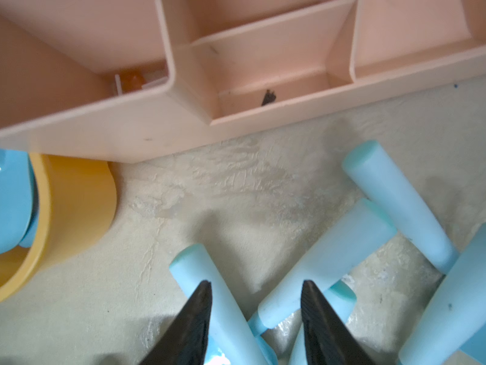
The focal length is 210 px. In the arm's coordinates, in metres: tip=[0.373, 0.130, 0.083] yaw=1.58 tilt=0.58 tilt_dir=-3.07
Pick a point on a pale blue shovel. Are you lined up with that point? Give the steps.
Pale blue shovel: at (220, 315)
Where the gripper would land: (260, 260)
Error right in the picture ~ -0.025 m
Error up in the picture ~ -0.026 m
Picture right, in the arm's axes = (cos(yaw), sin(yaw)) = (cos(1.58), sin(1.58)) = (-0.009, 1.000)
Picture up, in the arm's axes = (-sin(yaw), cos(yaw)) = (-1.000, -0.009)
Move = error right * picture right + error up * picture up = -0.025 * (-0.009, 1.000) + (-0.026) * (-1.000, -0.009) = (0.026, -0.025) m
Goal = tip + move = (0.373, 0.130) + (0.026, -0.025) = (0.399, 0.105) m
Distance to move = sqrt(0.026**2 + (-0.025)**2) = 0.036 m
Lined up (within 0.02 m)? 0.036 >= 0.02, so no
